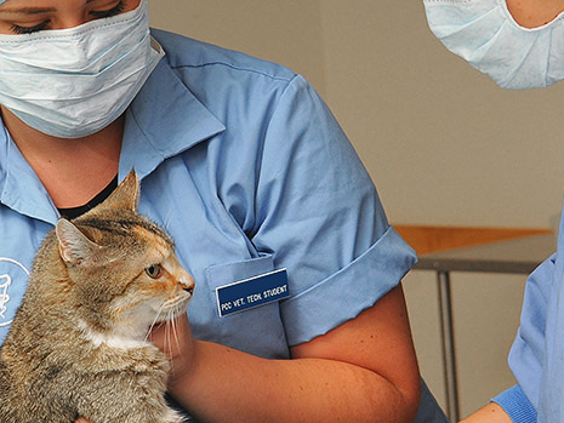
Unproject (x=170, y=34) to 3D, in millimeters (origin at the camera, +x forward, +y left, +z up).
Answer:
(1833, 180, 286)

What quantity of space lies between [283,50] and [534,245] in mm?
1560

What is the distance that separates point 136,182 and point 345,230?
0.31 meters

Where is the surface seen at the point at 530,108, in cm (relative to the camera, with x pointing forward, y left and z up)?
(425, -93, 39)

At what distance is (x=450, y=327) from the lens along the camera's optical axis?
13.0 feet

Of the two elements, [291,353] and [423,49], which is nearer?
[291,353]

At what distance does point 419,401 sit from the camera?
171cm

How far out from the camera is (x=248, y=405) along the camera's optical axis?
1.51 meters

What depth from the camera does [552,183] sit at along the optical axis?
14.0ft

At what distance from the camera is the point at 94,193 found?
5.62 feet

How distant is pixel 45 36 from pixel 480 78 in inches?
120

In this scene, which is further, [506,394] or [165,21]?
[165,21]

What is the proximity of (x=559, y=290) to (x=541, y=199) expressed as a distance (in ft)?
10.3

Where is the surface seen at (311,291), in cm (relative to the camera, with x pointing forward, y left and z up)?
(162, -4, -11)

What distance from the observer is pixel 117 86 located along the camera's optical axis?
1609mm

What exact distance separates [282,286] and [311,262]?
55mm

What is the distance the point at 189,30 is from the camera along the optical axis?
4463 mm

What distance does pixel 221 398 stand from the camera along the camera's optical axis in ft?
4.89

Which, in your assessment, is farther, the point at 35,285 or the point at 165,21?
the point at 165,21

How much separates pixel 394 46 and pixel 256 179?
3.10 m

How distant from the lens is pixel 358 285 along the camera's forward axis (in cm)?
163
